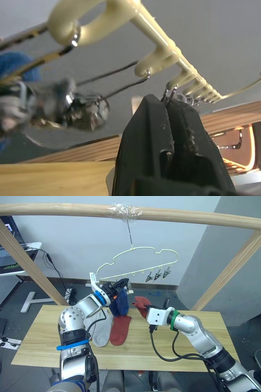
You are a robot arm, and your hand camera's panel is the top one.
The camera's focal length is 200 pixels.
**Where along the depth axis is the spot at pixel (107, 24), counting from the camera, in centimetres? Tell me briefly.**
The camera is 8.5 centimetres from the spot at pixel (107, 24).

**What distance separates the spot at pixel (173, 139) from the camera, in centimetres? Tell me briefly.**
7.1 centimetres or so.

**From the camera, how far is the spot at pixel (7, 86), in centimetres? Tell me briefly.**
10.4 centimetres, roughly.

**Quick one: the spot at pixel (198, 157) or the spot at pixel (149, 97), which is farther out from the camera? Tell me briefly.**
Looks like the spot at pixel (149, 97).

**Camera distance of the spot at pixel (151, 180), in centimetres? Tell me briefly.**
Depth: 4.7 centimetres.

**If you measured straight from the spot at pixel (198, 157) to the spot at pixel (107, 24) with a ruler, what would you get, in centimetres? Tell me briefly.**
About 6.2 centimetres apart.

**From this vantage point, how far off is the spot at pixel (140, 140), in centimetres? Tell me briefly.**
It's about 6.6 centimetres away.

